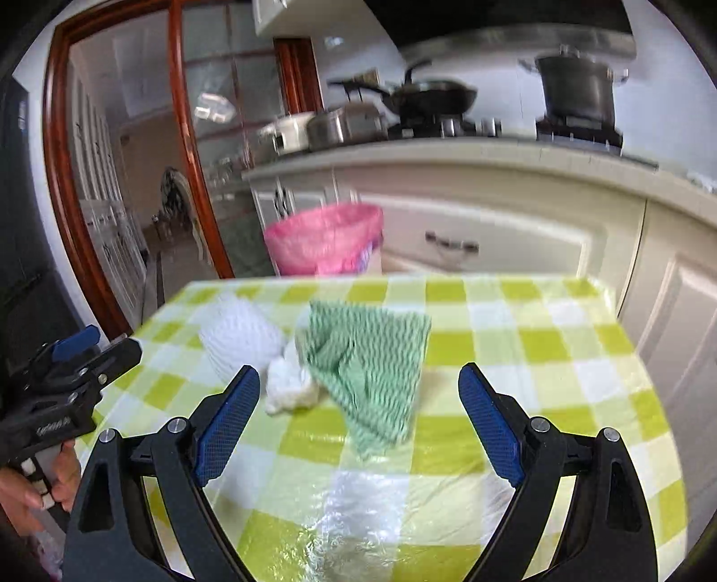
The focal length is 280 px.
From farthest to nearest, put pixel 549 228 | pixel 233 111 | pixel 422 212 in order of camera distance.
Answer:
pixel 233 111
pixel 422 212
pixel 549 228

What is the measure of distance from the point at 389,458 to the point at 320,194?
2.631 ft

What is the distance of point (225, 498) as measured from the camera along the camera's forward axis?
0.536ft

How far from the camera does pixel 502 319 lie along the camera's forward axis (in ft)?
0.999

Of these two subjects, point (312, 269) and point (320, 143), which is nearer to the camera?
point (312, 269)

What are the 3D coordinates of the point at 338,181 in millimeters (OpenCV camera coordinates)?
(-61, -320, 732)

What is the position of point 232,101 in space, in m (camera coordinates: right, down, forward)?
(-0.724, -1.106, 1.160)

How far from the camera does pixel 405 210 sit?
601 mm

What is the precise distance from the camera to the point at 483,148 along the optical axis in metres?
0.368

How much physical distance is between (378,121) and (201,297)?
1.034 metres

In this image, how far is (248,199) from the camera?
1.465 m

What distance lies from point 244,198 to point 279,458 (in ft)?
5.097

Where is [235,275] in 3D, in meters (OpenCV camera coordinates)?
(-0.747, -0.122, 1.545)

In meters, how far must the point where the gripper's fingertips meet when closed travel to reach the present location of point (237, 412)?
0.062

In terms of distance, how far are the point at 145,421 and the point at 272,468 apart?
0.191 metres

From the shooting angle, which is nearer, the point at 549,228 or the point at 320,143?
the point at 549,228

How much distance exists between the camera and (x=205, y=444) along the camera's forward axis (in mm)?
66

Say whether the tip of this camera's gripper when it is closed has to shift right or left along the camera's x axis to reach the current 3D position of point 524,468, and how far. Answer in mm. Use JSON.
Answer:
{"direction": "right", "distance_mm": 47}

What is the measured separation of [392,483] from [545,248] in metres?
0.424

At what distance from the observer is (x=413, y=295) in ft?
1.252

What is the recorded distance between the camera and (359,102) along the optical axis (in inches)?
38.41

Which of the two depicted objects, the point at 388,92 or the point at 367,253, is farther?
the point at 388,92

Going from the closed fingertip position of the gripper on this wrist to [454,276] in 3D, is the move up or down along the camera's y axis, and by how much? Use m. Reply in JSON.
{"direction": "up", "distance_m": 0.067}

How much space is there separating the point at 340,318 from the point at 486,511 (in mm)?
201

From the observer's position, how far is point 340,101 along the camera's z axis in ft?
4.186

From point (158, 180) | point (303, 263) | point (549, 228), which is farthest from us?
point (158, 180)

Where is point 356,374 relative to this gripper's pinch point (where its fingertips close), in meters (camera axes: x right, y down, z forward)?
(-0.005, 0.031, 0.103)
